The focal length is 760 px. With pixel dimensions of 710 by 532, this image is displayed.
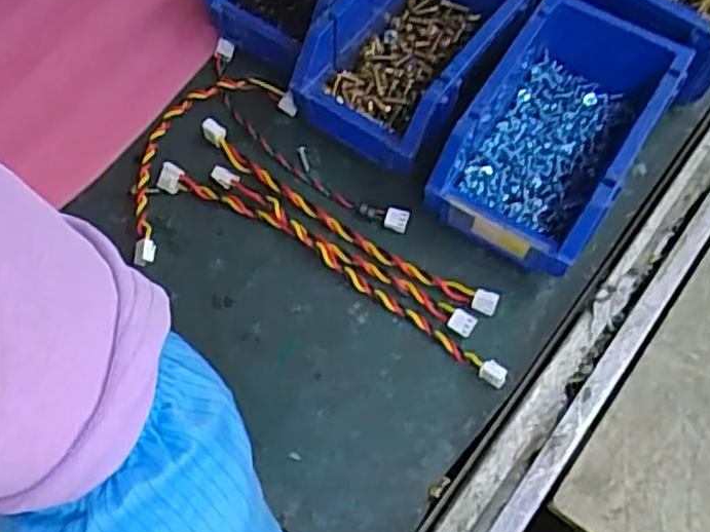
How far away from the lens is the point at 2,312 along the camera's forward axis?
0.663 ft

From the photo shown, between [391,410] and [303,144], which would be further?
[303,144]

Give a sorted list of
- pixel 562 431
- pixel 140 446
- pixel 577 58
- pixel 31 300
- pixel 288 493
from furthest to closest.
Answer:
pixel 577 58 > pixel 562 431 > pixel 288 493 > pixel 140 446 > pixel 31 300

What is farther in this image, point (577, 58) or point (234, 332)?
point (577, 58)

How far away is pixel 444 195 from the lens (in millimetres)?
488

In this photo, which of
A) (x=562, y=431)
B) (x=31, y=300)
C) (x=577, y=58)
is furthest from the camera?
(x=577, y=58)

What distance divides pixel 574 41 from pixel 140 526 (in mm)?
426

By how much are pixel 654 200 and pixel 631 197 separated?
25 mm

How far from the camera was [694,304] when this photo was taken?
1.725 feet

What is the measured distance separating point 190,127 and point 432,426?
269 mm

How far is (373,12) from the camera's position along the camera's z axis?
1.857 feet

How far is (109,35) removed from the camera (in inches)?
22.46

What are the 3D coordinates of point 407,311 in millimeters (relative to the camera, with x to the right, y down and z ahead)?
(33, 29, 491)

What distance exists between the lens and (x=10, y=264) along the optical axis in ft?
0.675

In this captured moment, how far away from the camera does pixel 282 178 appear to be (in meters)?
0.530

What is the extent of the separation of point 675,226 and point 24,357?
1.555 ft

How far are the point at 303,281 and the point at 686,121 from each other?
30.9cm

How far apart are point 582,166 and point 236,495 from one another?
1.168 feet

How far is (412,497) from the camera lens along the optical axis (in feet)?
1.438

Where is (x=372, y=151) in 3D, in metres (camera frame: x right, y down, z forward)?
(0.012, -0.078, 0.521)

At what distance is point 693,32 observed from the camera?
0.512m

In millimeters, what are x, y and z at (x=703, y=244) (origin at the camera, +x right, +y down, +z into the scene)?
(242, -15, 547)

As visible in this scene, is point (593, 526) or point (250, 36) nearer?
point (593, 526)
